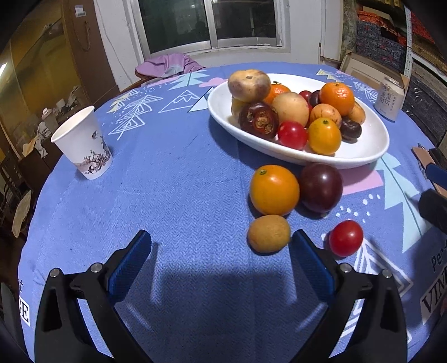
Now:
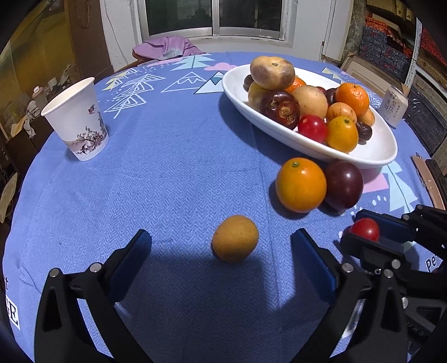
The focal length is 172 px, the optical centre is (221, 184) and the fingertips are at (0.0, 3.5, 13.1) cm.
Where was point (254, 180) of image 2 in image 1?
[234, 188]
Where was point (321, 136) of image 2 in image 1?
[300, 140]
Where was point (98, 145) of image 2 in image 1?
[103, 166]
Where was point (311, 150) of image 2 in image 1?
[286, 156]
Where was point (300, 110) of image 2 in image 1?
[279, 118]
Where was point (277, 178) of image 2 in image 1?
[250, 186]
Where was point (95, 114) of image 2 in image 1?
[98, 139]
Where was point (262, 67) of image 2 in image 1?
[236, 82]
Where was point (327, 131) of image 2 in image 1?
[307, 135]
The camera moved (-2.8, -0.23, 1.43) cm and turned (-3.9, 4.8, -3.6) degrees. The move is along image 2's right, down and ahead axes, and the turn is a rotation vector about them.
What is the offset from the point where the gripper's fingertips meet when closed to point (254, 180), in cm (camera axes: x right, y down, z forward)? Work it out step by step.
Match in image 1: (234, 188)
Lens distortion: small
Corrected for the turn = (234, 188) rotated by (3.9, -4.8, 3.6) degrees = (220, 177)
Shift in x = 220 - 254 = -34 px
Pixels from centre = 220 - 221 = -1 px
Depth = (focal length * move right - pixels from centre * move ahead) / shift = (172 * (-2.8) - (-1) * 1.43) / (-34) = (-481.6 - (-1.43)) / (-34) = -480.17 / (-34) = 14.1 cm
Right of the camera = (x - centre x) * depth / focal length = (254 - 221) * 14.1 / 172 = 2.7 cm
Down from the camera = (y - centre y) * depth / focal length = (180 - 184) * 14.1 / 172 = -0.3 cm
Offset = (right, down, depth) - fingertips = (2.7, -0.3, 14.1) - (0.0, 3.5, 13.1) = (2.7, -3.8, 1.0) cm
Would closing now pinch that exact spot? no
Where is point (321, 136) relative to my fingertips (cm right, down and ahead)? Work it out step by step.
Match in image 1: (300, 140)
Lens distortion: too large to triangulate
Depth by eye ≈ 13.7 cm
Right of the camera ≈ 9.4 cm
Down from the camera ≈ -4.5 cm
Offset = (right, down, depth) - fingertips = (9.4, -4.5, 13.7) - (0.0, 3.5, 13.1) = (9.4, -8.0, 0.6) cm
Would closing now pinch that exact spot? no
